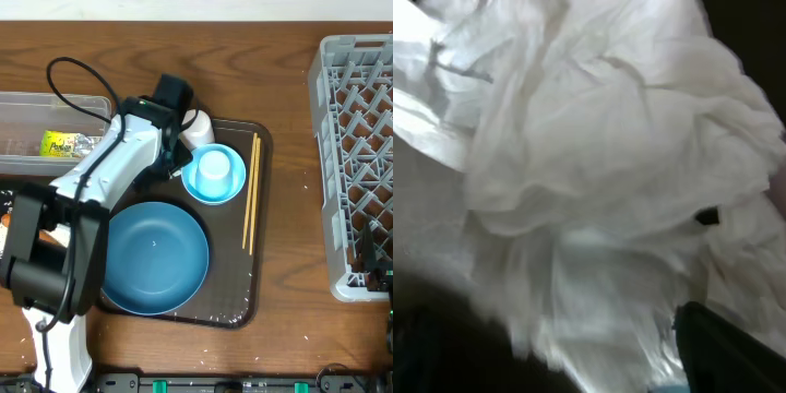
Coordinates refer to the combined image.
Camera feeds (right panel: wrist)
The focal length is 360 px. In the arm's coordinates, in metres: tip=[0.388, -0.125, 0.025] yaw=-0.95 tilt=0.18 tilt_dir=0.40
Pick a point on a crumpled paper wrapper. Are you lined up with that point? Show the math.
Crumpled paper wrapper: at (582, 164)
Where the gripper would land: (547, 283)
Error right in the image ≈ 0.010 m
Error up in the image ≈ 0.040 m
Image right, in the arm's axes = (cos(yaw), sin(yaw)) = (cos(-0.95), sin(-0.95)) = (0.582, -0.813)
Image up, in the arm's axes = (-sin(yaw), cos(yaw)) = (0.813, 0.582)
Move = error right × image right + error up × image up = 0.010 × (0.582, -0.813) + 0.040 × (0.813, 0.582) = (0.038, 0.015) m
Target = tip + move = (0.388, -0.125) + (0.038, 0.015) = (0.426, -0.110) m
Distance to move = √(0.038² + 0.015²) = 0.041 m
Lined up (within 0.02 m)? 0.041 ≥ 0.02, so no
